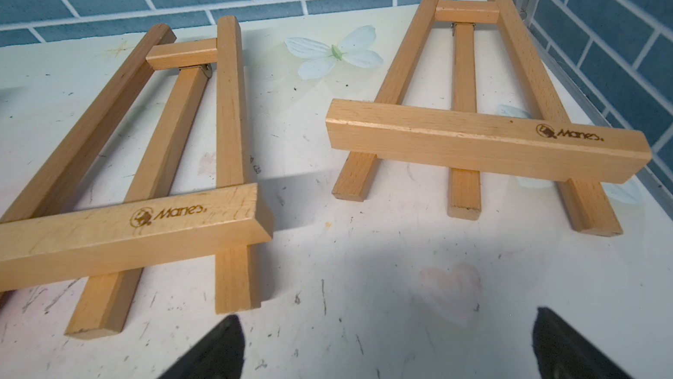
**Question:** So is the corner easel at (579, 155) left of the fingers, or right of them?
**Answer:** right

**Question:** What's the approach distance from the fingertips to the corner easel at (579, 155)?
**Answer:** 0.092 m

